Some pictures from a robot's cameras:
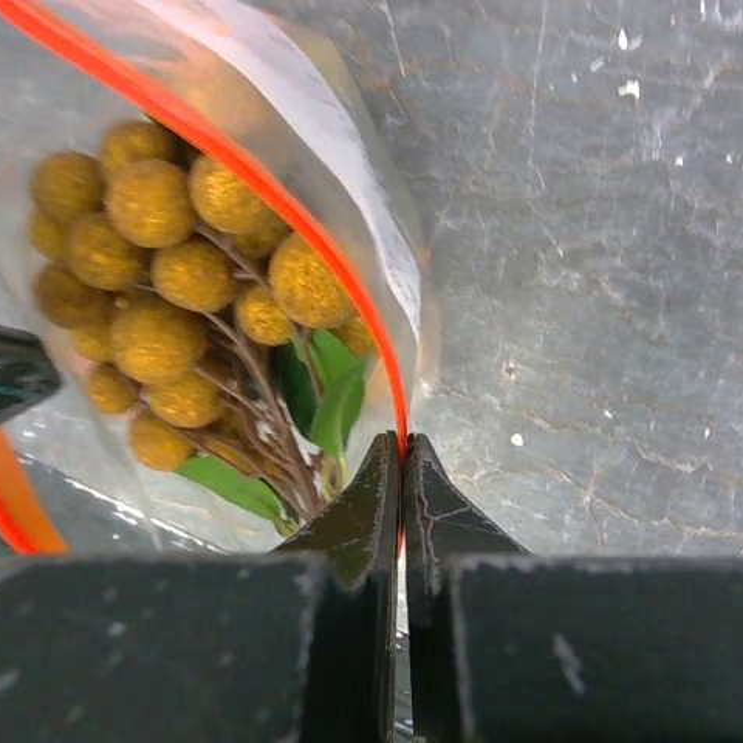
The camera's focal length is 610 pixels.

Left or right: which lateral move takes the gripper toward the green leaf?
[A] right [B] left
[B]

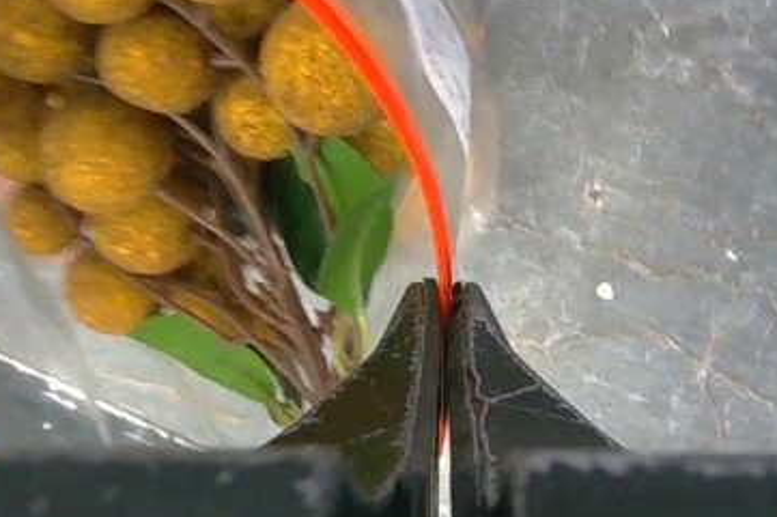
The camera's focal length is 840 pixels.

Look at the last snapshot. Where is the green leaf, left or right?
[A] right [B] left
[B]

